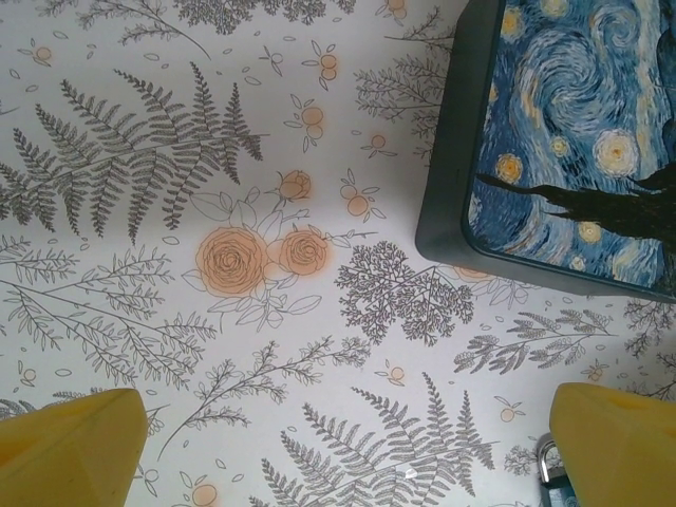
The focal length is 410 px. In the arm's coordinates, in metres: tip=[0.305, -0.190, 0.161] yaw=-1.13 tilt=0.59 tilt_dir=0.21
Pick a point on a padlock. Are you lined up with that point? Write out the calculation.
Padlock: pixel (547, 473)
Where the gripper would land: (309, 345)
Error right in the image ≈ 0.144 m
Error up in the image ≈ -0.081 m
Image right, in the arm's axes = (cos(yaw), sin(yaw)) = (cos(-1.13), sin(-1.13)) = (0.427, -0.904)
Image up, in the arm's axes = (-sin(yaw), cos(yaw)) = (0.904, 0.427)
Move = error right * image right + error up * image up = 0.144 * (0.427, -0.904) + (-0.081) * (0.904, 0.427) = (-0.012, -0.165) m
Goal = tip + move = (0.305, -0.190) + (-0.012, -0.165) = (0.293, -0.355) m
Length of the move = sqrt((-0.012)^2 + (-0.165)^2) = 0.165 m
Lined up (within 0.02 m)? 0.165 >= 0.02, so no
